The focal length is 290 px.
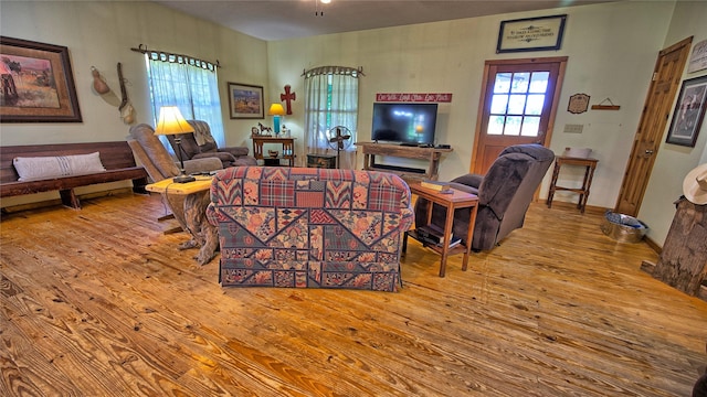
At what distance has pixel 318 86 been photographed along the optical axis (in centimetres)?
562

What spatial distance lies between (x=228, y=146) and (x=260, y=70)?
1717 mm

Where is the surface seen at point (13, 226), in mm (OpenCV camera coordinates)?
(-3360, 279, 2916)

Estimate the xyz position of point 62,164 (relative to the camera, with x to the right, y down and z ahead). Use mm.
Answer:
(-3290, -381, 3332)

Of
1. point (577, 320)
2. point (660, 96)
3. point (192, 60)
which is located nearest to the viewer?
point (577, 320)

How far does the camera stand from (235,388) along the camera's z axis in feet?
4.23

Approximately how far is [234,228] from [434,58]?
13.8ft

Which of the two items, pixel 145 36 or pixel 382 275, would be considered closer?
pixel 382 275

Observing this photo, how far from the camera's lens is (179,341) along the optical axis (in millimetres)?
1532

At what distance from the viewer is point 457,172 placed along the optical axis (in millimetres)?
4785

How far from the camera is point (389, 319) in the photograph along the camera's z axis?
1742mm

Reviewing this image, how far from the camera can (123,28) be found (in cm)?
385

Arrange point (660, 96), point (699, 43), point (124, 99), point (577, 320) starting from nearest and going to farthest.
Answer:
point (577, 320), point (699, 43), point (660, 96), point (124, 99)

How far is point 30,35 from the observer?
3191 millimetres

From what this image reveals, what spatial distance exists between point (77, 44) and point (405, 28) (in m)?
4.39

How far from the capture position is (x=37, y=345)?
58.2 inches

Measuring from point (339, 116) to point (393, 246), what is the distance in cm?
417

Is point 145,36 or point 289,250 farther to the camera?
point 145,36

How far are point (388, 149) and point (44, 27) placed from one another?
440 centimetres

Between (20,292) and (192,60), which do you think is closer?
(20,292)

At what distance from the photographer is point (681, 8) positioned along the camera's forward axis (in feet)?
10.3

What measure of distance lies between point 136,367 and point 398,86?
15.9ft

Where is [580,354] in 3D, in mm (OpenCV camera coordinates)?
(1178, 811, 1530)
